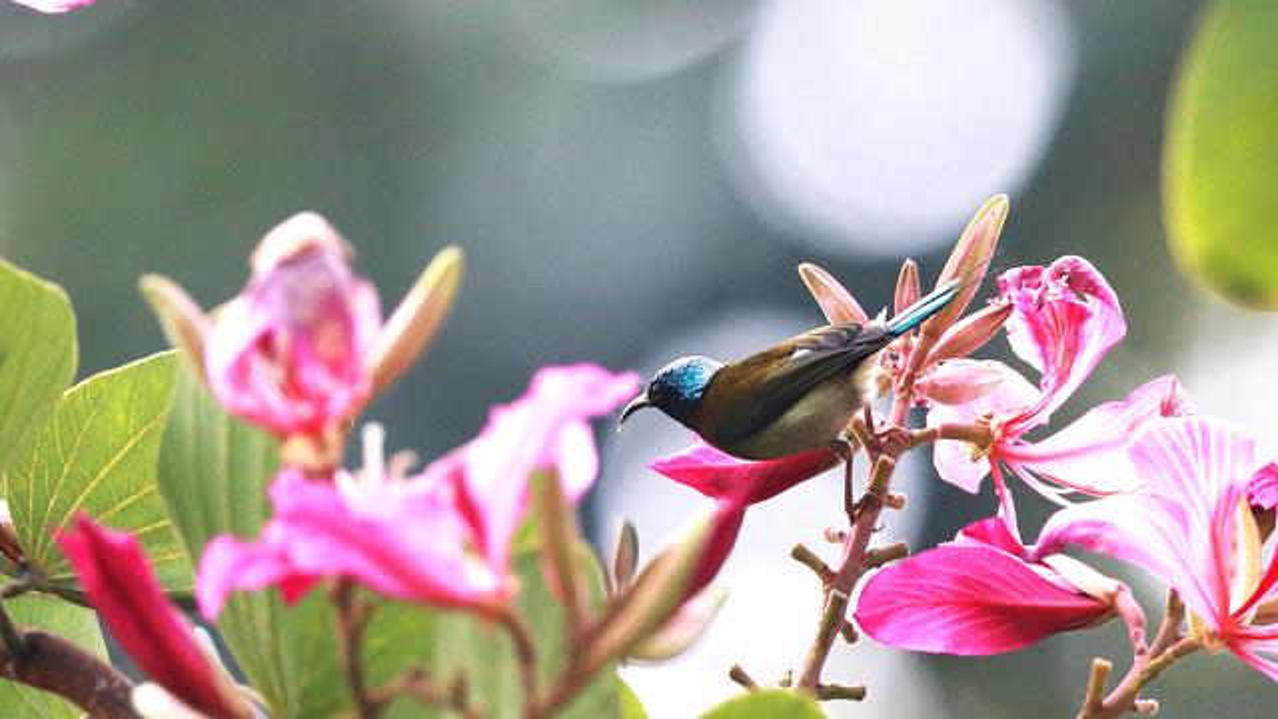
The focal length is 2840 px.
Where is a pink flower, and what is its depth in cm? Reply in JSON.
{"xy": [426, 506], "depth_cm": 66.0}
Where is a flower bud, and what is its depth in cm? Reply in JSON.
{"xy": [296, 334], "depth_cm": 69.0}
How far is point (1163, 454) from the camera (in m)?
0.90
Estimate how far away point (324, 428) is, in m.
0.69
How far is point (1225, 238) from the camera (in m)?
0.70
